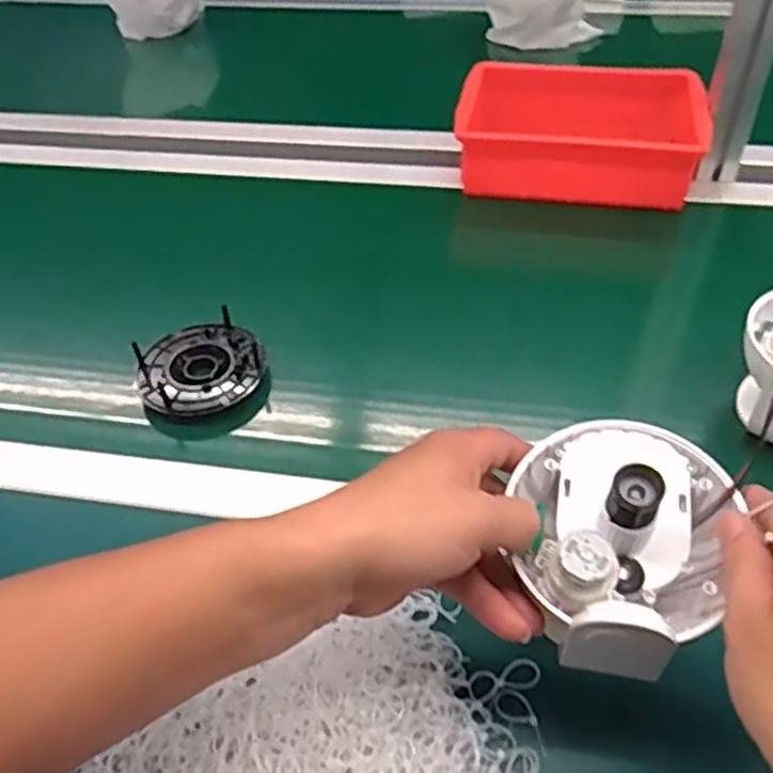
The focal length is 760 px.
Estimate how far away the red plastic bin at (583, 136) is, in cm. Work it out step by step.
Endpoints: (453, 131), (712, 141)
True size ~ 28.0 cm
Size in the image = sqrt((712 - 453)**2 + (141 - 131)**2) = 259 px
Distance = focal length * true size / size in the image = 760 * 28.0 / 259 = 82.2 cm
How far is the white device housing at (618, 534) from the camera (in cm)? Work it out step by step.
Endpoints: (618, 419), (618, 676)
True size ~ 12.9 cm
Size in the image = 676 - 419 = 257 px
Distance = focal length * true size / size in the image = 760 * 12.9 / 257 = 38.1 cm
